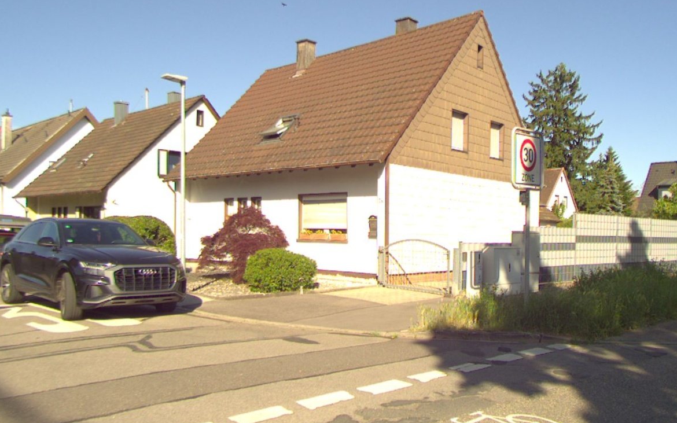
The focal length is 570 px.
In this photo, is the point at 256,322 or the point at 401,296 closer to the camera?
the point at 256,322

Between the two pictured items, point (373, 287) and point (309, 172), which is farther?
point (309, 172)

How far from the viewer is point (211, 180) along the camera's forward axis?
2068cm

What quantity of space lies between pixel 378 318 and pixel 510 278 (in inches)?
186

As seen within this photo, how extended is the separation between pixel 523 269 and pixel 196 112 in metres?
19.4

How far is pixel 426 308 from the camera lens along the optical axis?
10.6m

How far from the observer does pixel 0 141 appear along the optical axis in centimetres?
4400

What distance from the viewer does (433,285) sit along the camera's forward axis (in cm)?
1407

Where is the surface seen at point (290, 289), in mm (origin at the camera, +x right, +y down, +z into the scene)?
(-1107, 1726, 13275)

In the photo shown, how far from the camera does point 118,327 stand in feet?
28.7

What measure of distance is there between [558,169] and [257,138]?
47260mm

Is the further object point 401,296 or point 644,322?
point 401,296

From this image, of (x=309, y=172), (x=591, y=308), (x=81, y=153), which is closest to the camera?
(x=591, y=308)

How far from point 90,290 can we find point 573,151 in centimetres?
7168

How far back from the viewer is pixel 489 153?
18.0 meters

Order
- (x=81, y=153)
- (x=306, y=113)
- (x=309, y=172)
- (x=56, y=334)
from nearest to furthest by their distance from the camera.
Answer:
(x=56, y=334) < (x=309, y=172) < (x=306, y=113) < (x=81, y=153)

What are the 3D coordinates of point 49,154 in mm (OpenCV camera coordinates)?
(-18973, -3596, 38297)

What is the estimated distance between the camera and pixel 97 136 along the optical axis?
32.5 m

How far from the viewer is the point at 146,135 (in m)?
27.4

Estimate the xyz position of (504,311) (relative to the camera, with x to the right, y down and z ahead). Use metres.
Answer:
(2.64, 1.52, 8.98)

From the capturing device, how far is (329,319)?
9.67m

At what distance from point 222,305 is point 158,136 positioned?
17415 mm

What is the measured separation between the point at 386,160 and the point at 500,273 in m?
3.94
